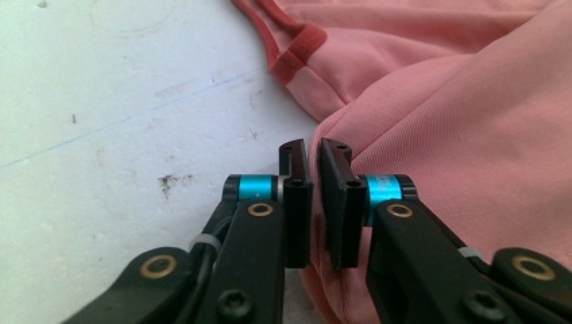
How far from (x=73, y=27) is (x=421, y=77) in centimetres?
19.1

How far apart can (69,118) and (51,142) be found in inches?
0.54

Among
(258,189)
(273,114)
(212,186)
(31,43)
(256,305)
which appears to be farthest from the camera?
(31,43)

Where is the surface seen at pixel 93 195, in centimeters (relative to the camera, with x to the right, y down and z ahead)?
(-7.4, 1.3, 11.2)

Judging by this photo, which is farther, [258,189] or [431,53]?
[431,53]

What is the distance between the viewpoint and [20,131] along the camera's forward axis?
4.99 inches

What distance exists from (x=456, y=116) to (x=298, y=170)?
8.1 cm

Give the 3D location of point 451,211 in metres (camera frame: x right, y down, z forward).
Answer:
(0.058, 0.018, 0.102)

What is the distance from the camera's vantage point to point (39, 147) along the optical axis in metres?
0.123

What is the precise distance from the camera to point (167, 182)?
4.57 inches

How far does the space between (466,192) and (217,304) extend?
0.099 meters

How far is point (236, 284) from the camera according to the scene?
5.1 cm

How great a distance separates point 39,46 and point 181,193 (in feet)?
0.410

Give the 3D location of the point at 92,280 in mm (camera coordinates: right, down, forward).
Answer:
(-64, 40, 97)

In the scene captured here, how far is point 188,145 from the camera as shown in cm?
12.6

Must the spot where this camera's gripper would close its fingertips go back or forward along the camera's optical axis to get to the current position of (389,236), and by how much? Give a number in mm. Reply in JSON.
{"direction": "back", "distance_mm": 47}

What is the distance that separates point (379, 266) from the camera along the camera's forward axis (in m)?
0.073

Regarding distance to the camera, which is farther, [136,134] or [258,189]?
[136,134]

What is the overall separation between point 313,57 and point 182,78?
0.066 m

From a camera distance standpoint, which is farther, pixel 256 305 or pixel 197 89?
pixel 197 89

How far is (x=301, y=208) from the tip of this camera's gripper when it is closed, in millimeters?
33

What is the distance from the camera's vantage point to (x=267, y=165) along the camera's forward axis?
122 millimetres

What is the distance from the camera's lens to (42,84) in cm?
14.2

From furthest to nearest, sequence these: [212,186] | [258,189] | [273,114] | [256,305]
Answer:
1. [273,114]
2. [212,186]
3. [258,189]
4. [256,305]

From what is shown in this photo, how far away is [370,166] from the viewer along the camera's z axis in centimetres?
11.2

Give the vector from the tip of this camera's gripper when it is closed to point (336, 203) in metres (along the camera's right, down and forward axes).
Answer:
(0.004, 0.005, -0.029)

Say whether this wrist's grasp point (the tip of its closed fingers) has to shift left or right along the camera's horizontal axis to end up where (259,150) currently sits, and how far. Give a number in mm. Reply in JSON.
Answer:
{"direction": "left", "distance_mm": 21}
